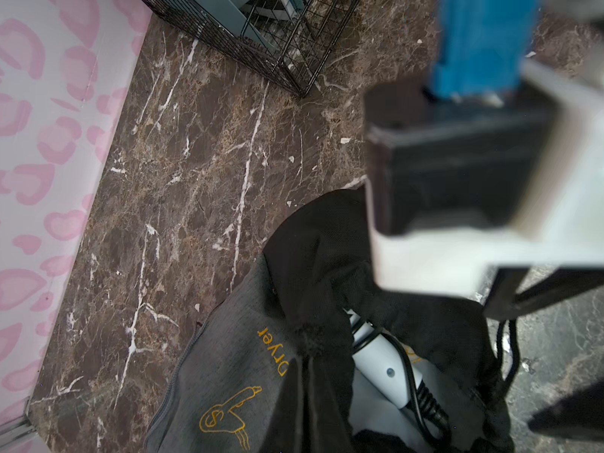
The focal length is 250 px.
the spot at pixel 524,358 further from lens than the spot at pixel 37,37
Answer yes or no.
No.
Need the camera-distance difference: the spot at pixel 34,112 minus the spot at pixel 308,68. Use centimeters.
It's 6.8 centimeters deeper.
Work out how far the spot at pixel 579,300 is from the camera's viewpoint. Use centimeters.
Depth: 21.1 centimeters.
Quick check: how far is the spot at pixel 34,112 from the spot at pixel 37,37 (centimeters)?
~9.6 centimeters
How far from the camera would you say the spot at pixel 63,218 is (centimeters)?
It's about 46.1 centimeters away.
How far is the spot at pixel 259,348 from me, looking through this camera (centimeters)?
I'd say 24.6 centimeters.
